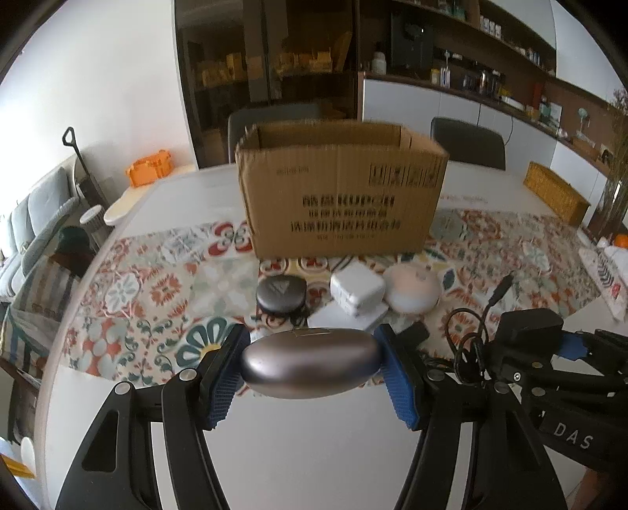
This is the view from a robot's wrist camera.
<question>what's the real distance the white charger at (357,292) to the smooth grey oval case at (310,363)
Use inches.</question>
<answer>5.7in</answer>
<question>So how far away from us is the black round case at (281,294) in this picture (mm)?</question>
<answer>249mm</answer>
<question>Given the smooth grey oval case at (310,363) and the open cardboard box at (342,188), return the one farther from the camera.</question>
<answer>the open cardboard box</answer>
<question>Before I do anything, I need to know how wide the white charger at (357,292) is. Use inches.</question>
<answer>2.0in</answer>
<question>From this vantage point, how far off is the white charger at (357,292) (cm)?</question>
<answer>22.5cm</answer>
